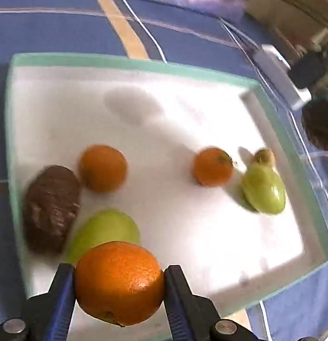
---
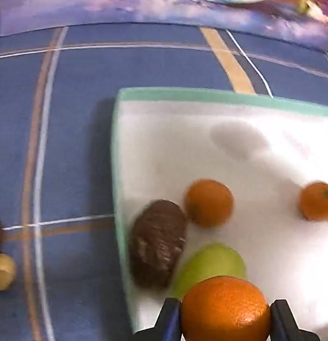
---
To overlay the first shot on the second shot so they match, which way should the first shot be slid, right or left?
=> right
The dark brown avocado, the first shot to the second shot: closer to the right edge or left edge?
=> right edge
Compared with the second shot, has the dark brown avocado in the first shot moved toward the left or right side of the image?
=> left
